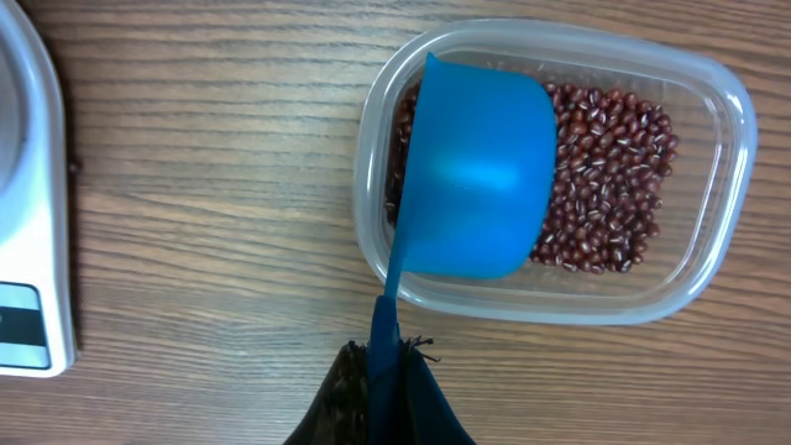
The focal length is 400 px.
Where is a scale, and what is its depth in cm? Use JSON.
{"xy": [37, 328], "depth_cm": 21.2}
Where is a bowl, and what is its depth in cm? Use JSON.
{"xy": [556, 51], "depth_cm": 15.3}
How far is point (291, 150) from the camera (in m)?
0.219
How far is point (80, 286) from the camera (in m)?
0.228
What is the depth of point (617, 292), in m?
0.251
